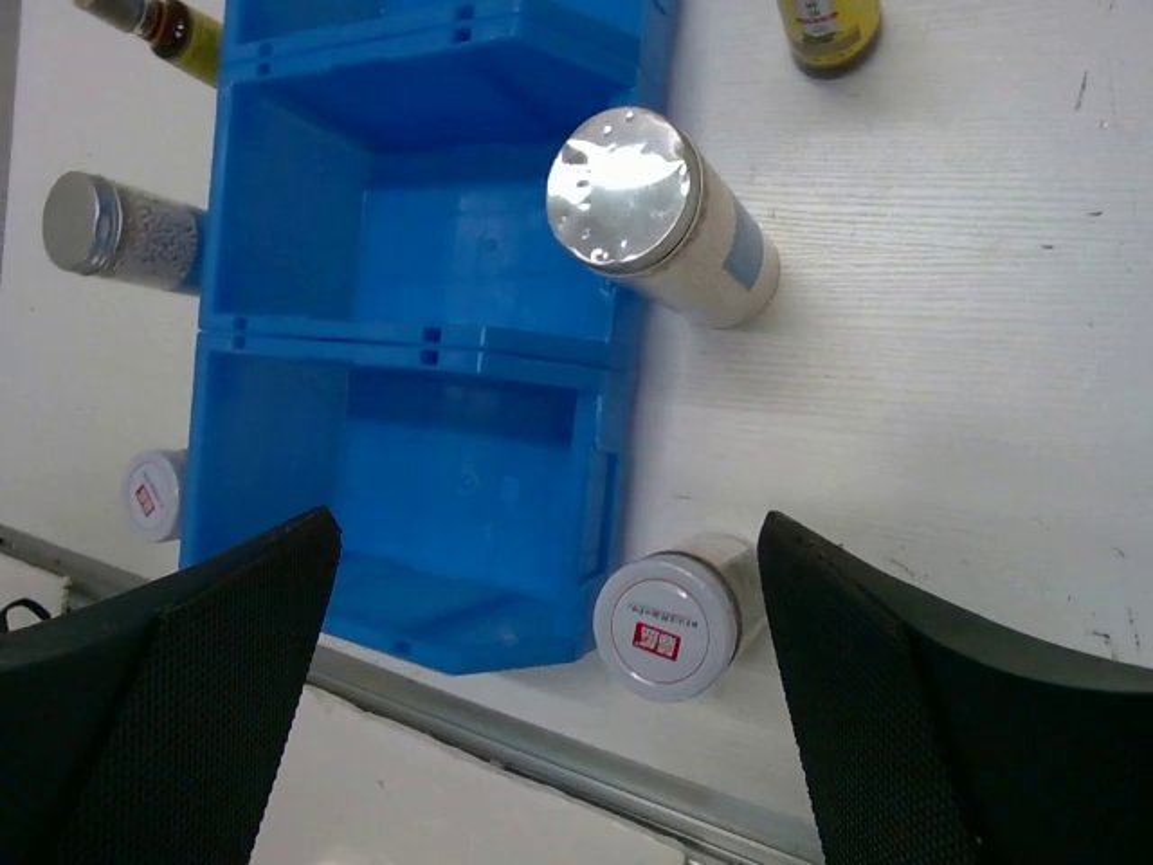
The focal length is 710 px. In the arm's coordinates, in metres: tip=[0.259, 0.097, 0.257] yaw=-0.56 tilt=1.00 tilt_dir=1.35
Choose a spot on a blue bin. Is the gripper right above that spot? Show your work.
Blue bin: at (471, 473)
Where the gripper would land: (780, 487)
Offset right in the picture ≈ -0.195 m
Offset up in the picture ≈ 0.005 m
Picture right, in the arm's axes = (cos(yaw), sin(yaw)) = (cos(-0.56), sin(-0.56)) = (0.847, -0.531)
Picture up, in the arm's axes = (-sin(yaw), cos(yaw)) = (0.531, 0.847)
Move = offset right * picture right + offset up * picture up = -0.195 * (0.847, -0.531) + 0.005 * (0.531, 0.847) = (-0.163, 0.108) m
Target = tip + move = (0.259, 0.097) + (-0.163, 0.108) = (0.096, 0.205) m
Length of the move = sqrt((-0.163)^2 + 0.108^2) = 0.196 m
Lined up (within 0.02 m)? 0.196 >= 0.02, so no
